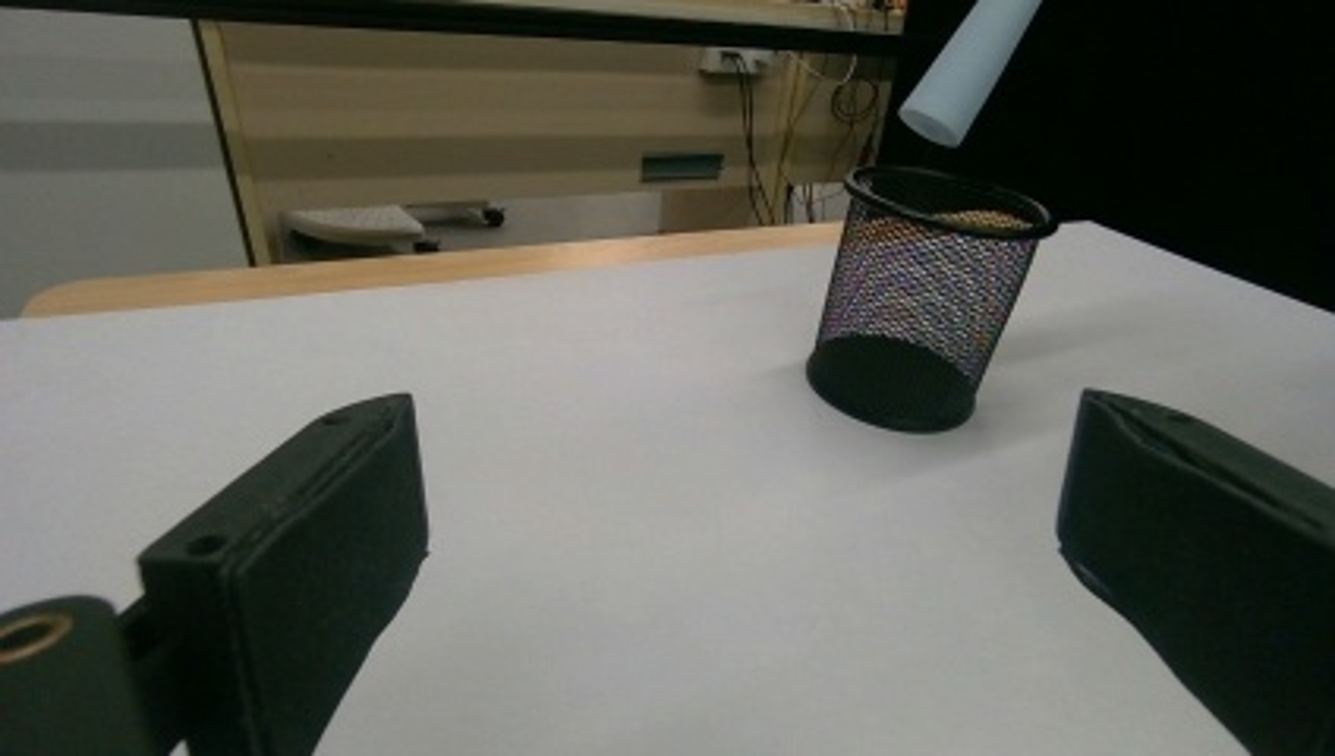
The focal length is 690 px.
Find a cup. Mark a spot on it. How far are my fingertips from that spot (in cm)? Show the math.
Where the fingertips would meet: pixel (726, 423), depth ≈ 11.4 cm
Cup: pixel (943, 231), depth ≈ 26.3 cm
Forward = object depth - fingertip depth = 26.3 - 11.4 = 14.9 cm
Right of the fingertips ≈ 9.6 cm
Down from the fingertips ≈ -6.4 cm
Total distance = sqrt(forward^2 + right^2 + down^2) = sqrt(14.9^2 + 9.6^2 + (-6.4)^2) = 18.8 cm
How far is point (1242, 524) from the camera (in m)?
0.07
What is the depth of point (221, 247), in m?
1.22
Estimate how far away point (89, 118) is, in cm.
103.8
